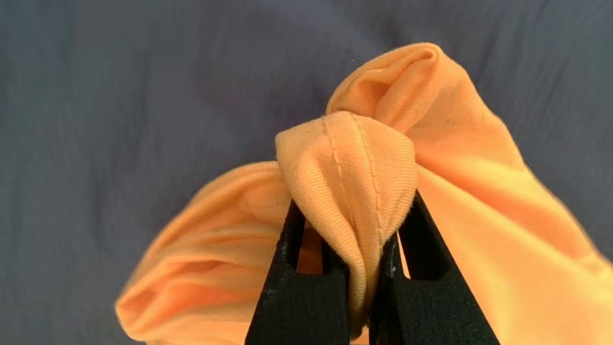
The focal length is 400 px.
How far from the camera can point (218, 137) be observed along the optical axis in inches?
6.61

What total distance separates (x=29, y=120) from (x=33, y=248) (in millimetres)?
54

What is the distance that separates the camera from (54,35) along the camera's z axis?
15.2cm

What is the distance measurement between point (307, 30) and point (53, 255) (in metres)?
0.143

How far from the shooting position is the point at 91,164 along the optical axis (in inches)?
6.48

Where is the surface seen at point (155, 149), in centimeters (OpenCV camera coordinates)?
(-6.1, -1.0, 16.6)

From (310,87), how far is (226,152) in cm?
4.4

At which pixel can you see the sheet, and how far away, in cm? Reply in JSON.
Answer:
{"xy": [71, 65], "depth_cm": 15.5}

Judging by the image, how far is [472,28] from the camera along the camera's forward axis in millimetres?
170

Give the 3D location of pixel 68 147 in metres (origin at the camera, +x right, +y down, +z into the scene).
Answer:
(-0.095, -0.010, 0.162)

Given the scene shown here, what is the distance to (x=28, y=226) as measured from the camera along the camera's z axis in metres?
0.168

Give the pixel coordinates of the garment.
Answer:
[351,178]

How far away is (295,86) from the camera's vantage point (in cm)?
16.7

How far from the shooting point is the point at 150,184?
0.169 meters

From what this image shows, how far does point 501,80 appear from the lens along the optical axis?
0.178m
